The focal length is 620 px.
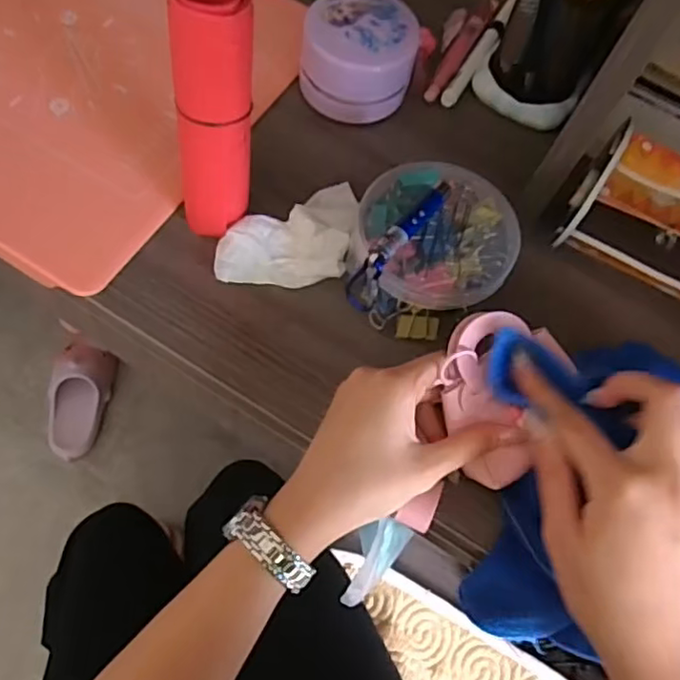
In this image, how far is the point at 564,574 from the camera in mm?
307

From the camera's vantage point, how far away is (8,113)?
453 millimetres

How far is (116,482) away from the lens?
107.1 centimetres

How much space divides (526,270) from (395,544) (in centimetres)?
24.8

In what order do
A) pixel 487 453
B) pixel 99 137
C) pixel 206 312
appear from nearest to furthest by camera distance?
pixel 487 453 < pixel 206 312 < pixel 99 137

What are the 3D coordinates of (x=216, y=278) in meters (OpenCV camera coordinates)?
(-0.083, -0.040, 0.409)

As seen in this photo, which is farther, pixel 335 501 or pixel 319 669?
pixel 319 669

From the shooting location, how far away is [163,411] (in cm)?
111.5

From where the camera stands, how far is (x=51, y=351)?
111.9 centimetres

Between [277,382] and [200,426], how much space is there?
78.6 cm

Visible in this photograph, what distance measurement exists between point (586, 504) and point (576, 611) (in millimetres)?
52

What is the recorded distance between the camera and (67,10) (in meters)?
0.499

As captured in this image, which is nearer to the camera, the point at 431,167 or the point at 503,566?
the point at 503,566

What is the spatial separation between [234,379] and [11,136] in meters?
0.254

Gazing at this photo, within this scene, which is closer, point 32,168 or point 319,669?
point 32,168

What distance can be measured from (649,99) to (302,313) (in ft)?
0.973

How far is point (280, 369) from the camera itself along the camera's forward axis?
1.295 feet

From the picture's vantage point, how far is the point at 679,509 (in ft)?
0.965

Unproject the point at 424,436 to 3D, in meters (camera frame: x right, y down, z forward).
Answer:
(0.049, 0.057, 0.368)

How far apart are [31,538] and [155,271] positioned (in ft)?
2.692

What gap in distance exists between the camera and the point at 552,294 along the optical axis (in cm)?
44.8

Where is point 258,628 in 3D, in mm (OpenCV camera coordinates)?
(-44, 154, 320)

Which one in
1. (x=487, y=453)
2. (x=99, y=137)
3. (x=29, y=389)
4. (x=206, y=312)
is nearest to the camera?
(x=487, y=453)
